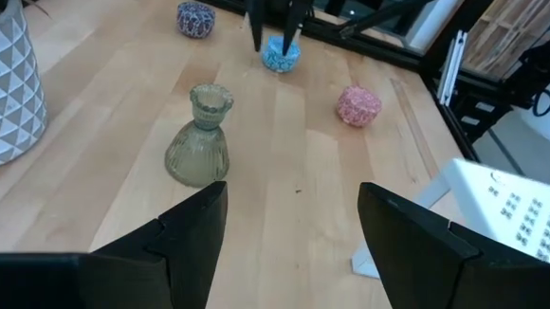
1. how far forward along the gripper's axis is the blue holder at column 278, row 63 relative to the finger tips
About 425 mm, forward only.
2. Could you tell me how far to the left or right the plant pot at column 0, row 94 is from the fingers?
Probably 213 mm left.
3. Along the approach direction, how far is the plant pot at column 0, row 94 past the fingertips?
The plant pot at column 0, row 94: 135 mm.
